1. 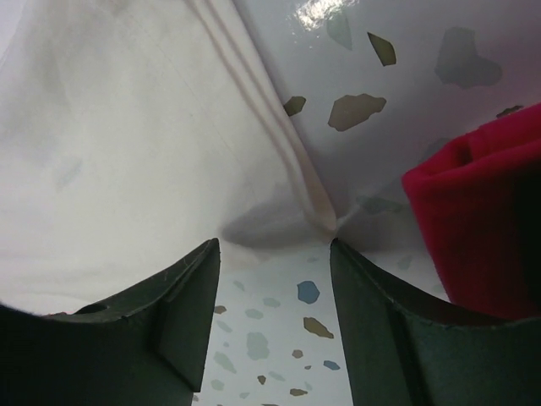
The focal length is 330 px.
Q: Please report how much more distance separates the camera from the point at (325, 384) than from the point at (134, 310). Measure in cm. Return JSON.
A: {"result_cm": 13.4}
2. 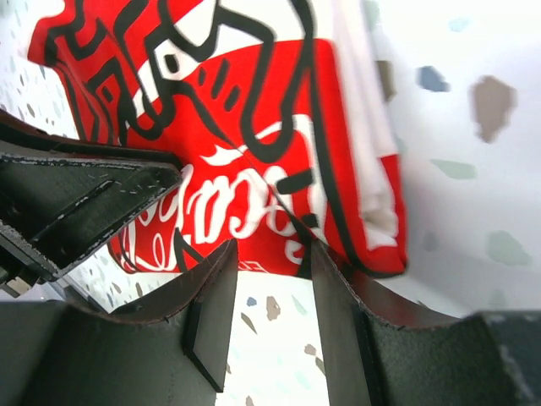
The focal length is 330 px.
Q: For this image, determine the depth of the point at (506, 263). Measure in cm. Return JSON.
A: {"result_cm": 11.9}
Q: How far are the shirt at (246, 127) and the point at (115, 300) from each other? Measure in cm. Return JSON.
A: {"result_cm": 35.0}
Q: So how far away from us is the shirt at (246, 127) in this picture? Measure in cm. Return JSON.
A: {"result_cm": 14.7}
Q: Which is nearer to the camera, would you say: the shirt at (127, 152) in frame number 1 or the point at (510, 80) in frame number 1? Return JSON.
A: {"result": "point at (510, 80) in frame number 1"}
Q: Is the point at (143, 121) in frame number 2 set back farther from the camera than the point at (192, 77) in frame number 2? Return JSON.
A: {"result": true}
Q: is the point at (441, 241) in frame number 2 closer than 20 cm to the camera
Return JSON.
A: {"result": true}
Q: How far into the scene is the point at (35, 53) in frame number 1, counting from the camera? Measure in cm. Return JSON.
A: {"result_cm": 14.8}
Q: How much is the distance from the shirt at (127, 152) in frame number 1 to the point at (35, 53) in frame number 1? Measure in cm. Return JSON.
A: {"result_cm": 5.7}
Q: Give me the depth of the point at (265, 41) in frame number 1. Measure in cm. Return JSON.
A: {"result_cm": 11.8}
